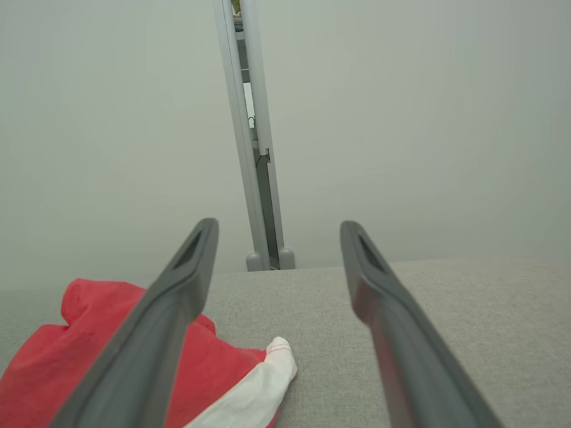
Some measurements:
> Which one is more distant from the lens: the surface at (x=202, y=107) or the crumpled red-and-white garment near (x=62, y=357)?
the surface at (x=202, y=107)
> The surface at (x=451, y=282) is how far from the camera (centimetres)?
38.7 centimeters
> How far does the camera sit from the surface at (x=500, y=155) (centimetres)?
70.6 centimeters
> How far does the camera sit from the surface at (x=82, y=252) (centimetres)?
80.9 centimeters
